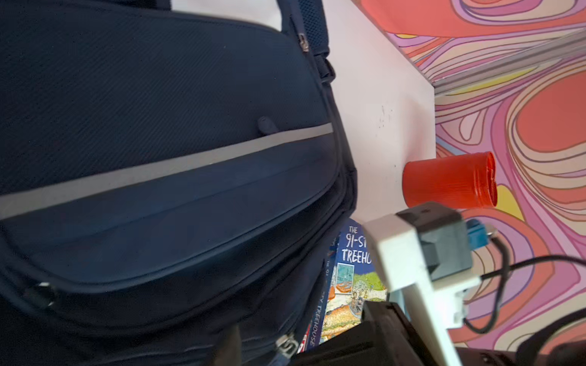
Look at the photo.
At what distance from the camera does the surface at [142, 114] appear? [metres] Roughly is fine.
Estimated at 0.15 metres.

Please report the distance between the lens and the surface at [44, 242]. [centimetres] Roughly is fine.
12 centimetres.

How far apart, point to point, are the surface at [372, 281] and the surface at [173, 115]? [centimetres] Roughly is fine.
Close to 35 centimetres.

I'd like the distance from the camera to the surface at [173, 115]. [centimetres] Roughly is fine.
Close to 16 centimetres.

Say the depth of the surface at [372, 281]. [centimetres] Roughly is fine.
Roughly 39 centimetres.

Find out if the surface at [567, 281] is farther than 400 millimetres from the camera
yes

